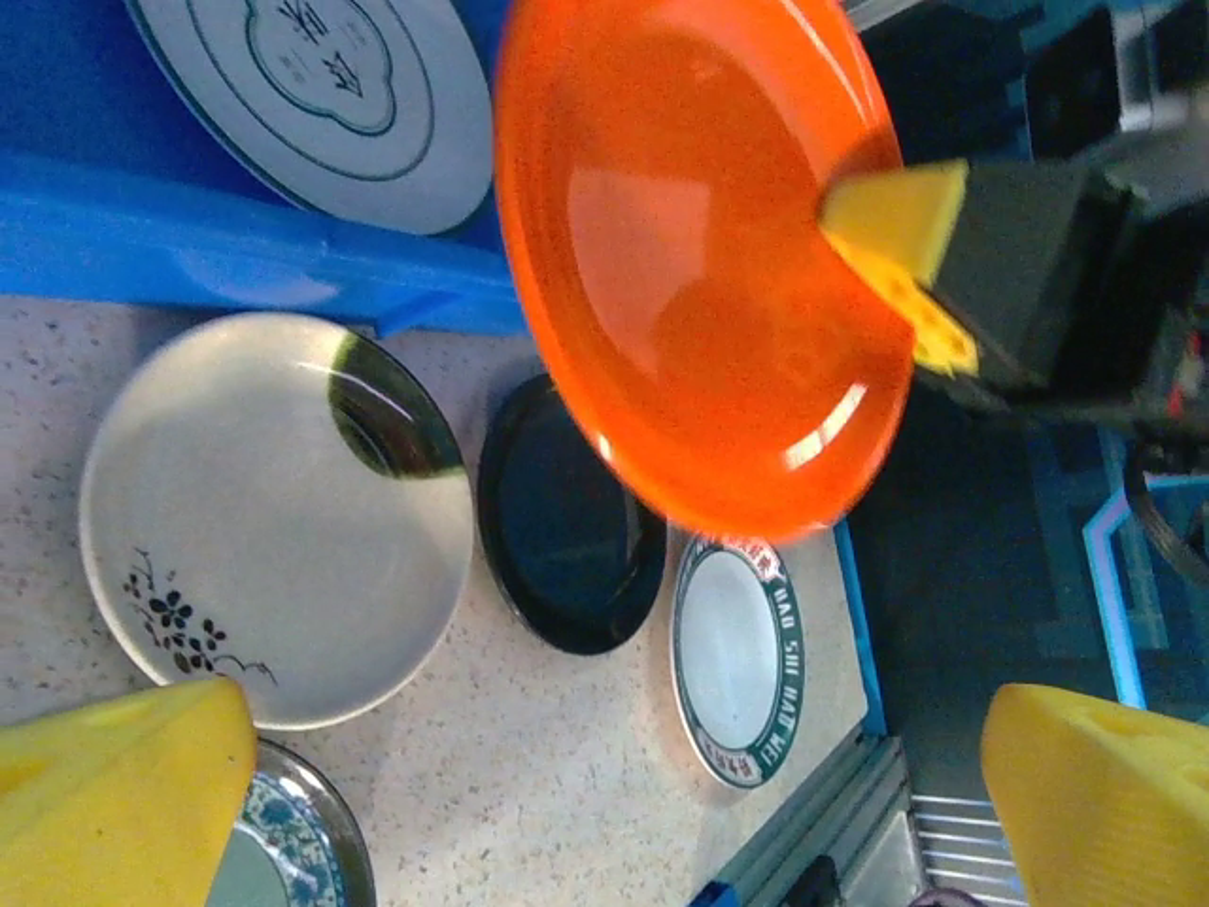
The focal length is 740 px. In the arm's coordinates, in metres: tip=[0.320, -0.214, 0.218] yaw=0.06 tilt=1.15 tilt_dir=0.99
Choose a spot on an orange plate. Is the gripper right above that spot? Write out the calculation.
Orange plate: pixel (690, 265)
Where the gripper would land: (52, 713)
Error right in the picture ≈ 0.056 m
Error up in the picture ≈ 0.107 m
Picture right, in the arm's axes = (cos(yaw), sin(yaw)) = (cos(0.06), sin(0.06)) = (0.998, 0.060)
Picture up, in the arm's axes = (-sin(yaw), cos(yaw)) = (-0.060, 0.998)
Move = error right × picture right + error up × picture up = 0.056 × (0.998, 0.060) + 0.107 × (-0.060, 0.998) = (0.049, 0.110) m
Target = tip + move = (0.320, -0.214) + (0.049, 0.110) = (0.369, -0.104) m
Length of the move = √(0.049² + 0.110²) = 0.120 m
Lined up (within 0.02 m)? 0.120 ≥ 0.02, so no
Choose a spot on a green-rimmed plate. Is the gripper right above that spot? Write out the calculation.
Green-rimmed plate: pixel (737, 652)
Where the gripper would land: (52, 713)
Error right in the picture ≈ 0.400 m
Error up in the picture ≈ 0.046 m
Picture right, in the arm's axes = (cos(yaw), sin(yaw)) = (cos(0.06), sin(0.06)) = (0.998, 0.060)
Picture up, in the arm's axes = (-sin(yaw), cos(yaw)) = (-0.060, 0.998)
Move = error right × picture right + error up × picture up = 0.400 × (0.998, 0.060) + 0.046 × (-0.060, 0.998) = (0.396, 0.070) m
Target = tip + move = (0.320, -0.214) + (0.396, 0.070) = (0.716, -0.144) m
Length of the move = √(0.396² + 0.070²) = 0.402 m
Lined up (within 0.02 m)? 0.402 ≥ 0.02, so no
